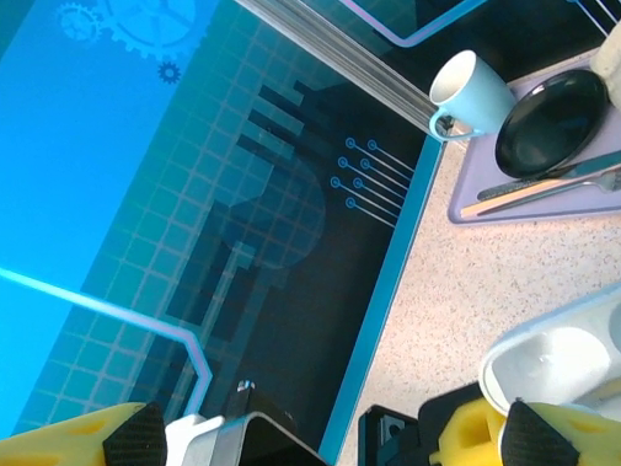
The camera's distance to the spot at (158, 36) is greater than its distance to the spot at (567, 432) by 0.609 m.
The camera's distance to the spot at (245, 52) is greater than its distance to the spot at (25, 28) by 0.126 m.
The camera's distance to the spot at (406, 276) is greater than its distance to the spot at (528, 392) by 0.622 m.
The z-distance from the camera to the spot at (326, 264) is 0.775 m.
